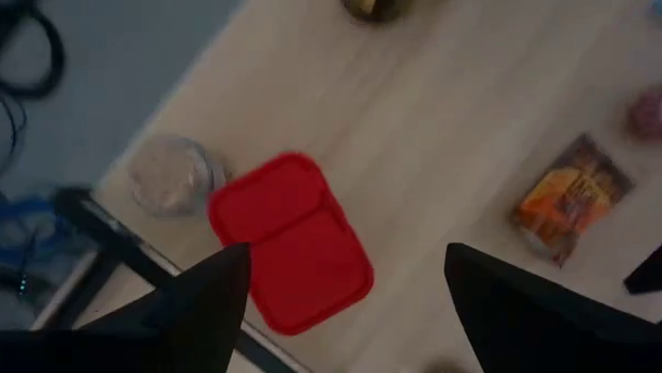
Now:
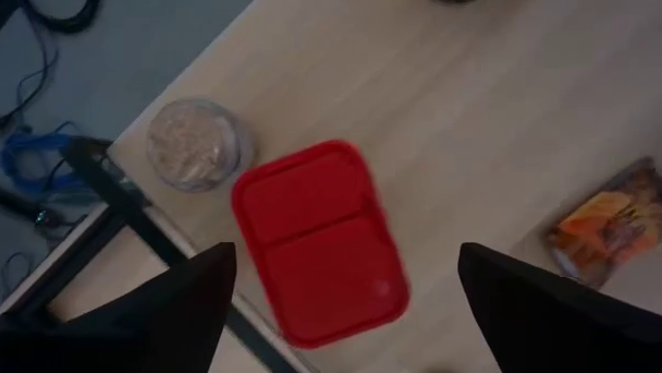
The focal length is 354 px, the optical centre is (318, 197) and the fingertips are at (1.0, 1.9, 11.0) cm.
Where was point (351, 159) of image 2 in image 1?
[307, 166]
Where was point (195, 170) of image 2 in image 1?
[174, 198]
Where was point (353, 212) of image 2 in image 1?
[313, 208]
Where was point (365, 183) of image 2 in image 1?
[321, 184]
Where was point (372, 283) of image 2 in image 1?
[339, 266]
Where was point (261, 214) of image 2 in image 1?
[235, 222]
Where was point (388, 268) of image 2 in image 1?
[350, 253]
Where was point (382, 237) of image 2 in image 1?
[341, 225]
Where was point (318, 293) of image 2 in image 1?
[293, 283]
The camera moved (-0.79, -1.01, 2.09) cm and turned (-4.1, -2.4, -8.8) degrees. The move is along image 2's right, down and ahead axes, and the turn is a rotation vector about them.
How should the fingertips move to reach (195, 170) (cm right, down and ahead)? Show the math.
Match in image 1: (174, 198)
Lens distortion: small
With the camera's turn undone = (174, 198) rotated by (4.1, 2.4, 8.8) degrees = (194, 152)
Parallax in y = 152 - 170 = -18 px
Pixels from centre = 152 - 197 = -45 px
Depth = (focal length * move down - pixels from centre * move ahead) / parallax = (354 * (-1.01) - (-45) * 2.09) / (-18) = (-357.54 - (-94.05)) / (-18) = -263.49 / (-18) = 14.6 cm
Right of the camera = (x - centre x) * depth / focal length = (195 - 318) * 14.6 / 354 = -5.1 cm
Down from the camera = (y - centre y) * depth / focal length = (170 - 197) * 14.6 / 354 = -1.1 cm
From the fingertips = (right, down, depth) - fingertips = (-5.1, -1.1, 14.6) - (1.0, 1.9, 11.0) = (-6.1, -3.0, 3.6) cm
Would the fingertips close on that exact spot? no
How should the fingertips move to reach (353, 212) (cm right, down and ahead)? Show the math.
Match in image 1: (313, 208)
Lens distortion: small
With the camera's turn undone = (313, 208) rotated by (4.1, 2.4, 8.8) degrees = (328, 183)
Parallax in y = 183 - 212 = -29 px
Pixels from centre = 183 - 197 = -14 px
Depth = (focal length * move down - pixels from centre * move ahead) / parallax = (354 * (-1.01) - (-14) * 2.09) / (-29) = (-357.54 - (-29.26)) / (-29) = -328.28 / (-29) = 11.3 cm
Right of the camera = (x - centre x) * depth / focal length = (353 - 318) * 11.3 / 354 = 1.1 cm
Down from the camera = (y - centre y) * depth / focal length = (212 - 197) * 11.3 / 354 = 0.5 cm
From the fingertips = (right, down, depth) - fingertips = (1.1, 0.5, 11.3) - (1.0, 1.9, 11.0) = (0.1, -1.4, 0.3) cm
Would the fingertips close on that exact spot? maybe
